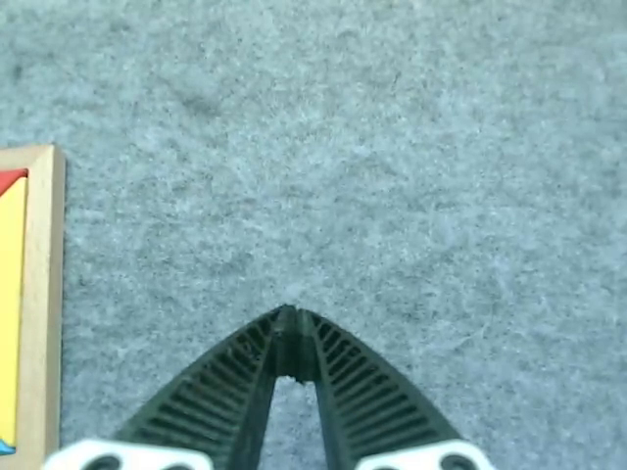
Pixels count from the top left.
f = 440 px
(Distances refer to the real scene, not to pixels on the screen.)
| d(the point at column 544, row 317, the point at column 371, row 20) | 142 millimetres |
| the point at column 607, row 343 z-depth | 156 millimetres |
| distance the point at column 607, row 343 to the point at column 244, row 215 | 139 millimetres |
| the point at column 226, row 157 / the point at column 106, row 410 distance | 101 millimetres |
